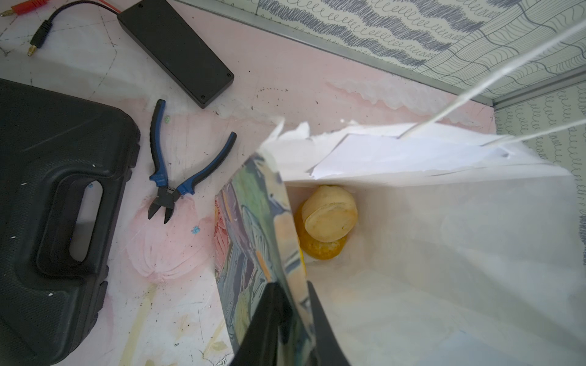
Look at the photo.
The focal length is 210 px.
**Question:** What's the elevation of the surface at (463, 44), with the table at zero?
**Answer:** 9 cm

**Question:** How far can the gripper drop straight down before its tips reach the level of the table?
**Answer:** 23 cm

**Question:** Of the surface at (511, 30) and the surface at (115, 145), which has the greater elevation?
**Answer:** the surface at (511, 30)

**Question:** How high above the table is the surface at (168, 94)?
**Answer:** 0 cm

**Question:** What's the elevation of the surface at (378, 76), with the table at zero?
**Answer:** 0 cm

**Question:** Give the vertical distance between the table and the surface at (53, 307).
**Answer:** 6 cm

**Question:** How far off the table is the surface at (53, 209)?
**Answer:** 5 cm

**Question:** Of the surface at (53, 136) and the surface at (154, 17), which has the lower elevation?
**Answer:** the surface at (154, 17)

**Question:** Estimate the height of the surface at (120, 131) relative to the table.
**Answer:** 6 cm

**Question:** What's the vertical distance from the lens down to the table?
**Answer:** 32 cm

